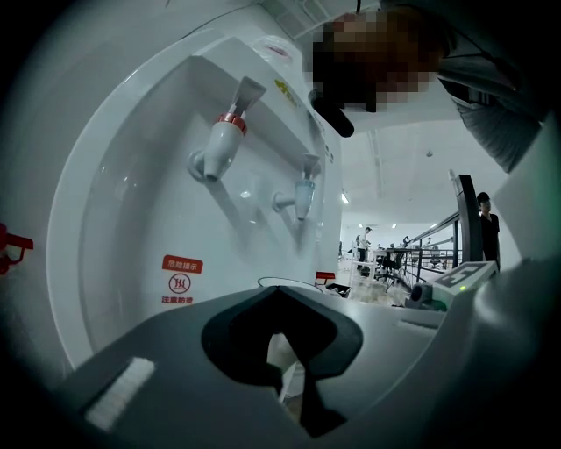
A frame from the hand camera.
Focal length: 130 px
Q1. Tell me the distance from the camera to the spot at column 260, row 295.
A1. 91 millimeters.

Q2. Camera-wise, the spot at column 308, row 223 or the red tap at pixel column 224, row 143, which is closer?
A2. The red tap at pixel column 224, row 143.

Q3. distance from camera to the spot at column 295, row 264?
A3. 230 millimeters.

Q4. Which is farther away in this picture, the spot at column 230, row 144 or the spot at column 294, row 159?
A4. The spot at column 294, row 159.

